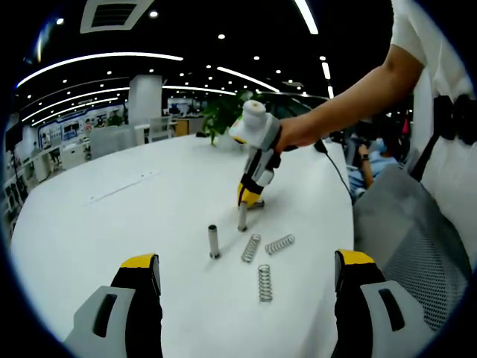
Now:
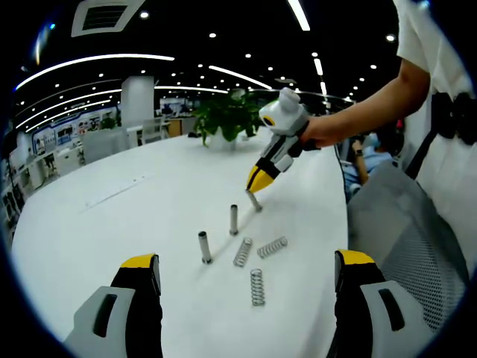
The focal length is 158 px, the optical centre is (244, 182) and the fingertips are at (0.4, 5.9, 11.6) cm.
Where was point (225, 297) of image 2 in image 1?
[232, 292]
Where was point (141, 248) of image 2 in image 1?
[146, 244]
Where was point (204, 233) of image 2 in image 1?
[214, 226]
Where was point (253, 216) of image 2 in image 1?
[261, 214]
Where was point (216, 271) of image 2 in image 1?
[223, 266]
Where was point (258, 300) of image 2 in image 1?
[266, 295]
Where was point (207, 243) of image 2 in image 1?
[216, 237]
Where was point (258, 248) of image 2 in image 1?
[267, 245]
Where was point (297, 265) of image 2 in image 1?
[303, 262]
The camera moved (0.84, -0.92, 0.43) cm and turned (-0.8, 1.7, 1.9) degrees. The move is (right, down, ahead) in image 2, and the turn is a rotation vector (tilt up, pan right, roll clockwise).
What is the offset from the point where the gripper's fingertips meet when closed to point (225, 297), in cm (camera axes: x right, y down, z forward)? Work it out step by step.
In image 1: (232, 292)
Lens distortion: too large to triangulate
Depth by eye ≈ 16.2 cm
Right of the camera ≈ -2.4 cm
Down from the camera ≈ 14.6 cm
From the fingertips = (right, down, depth) - fingertips = (-2.4, 14.6, 16.2) - (0.4, 5.9, 11.6) = (-2.8, 8.7, 4.6) cm
Between the fingers? no
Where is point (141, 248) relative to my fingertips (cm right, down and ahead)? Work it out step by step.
In image 1: (146, 244)
Lens distortion: too large to triangulate
Depth by eye ≈ 21.3 cm
Right of the camera ≈ -17.7 cm
Down from the camera ≈ 11.4 cm
From the fingertips = (right, down, depth) - fingertips = (-17.7, 11.4, 21.3) - (0.4, 5.9, 11.6) = (-18.1, 5.5, 9.7) cm
Between the fingers? no
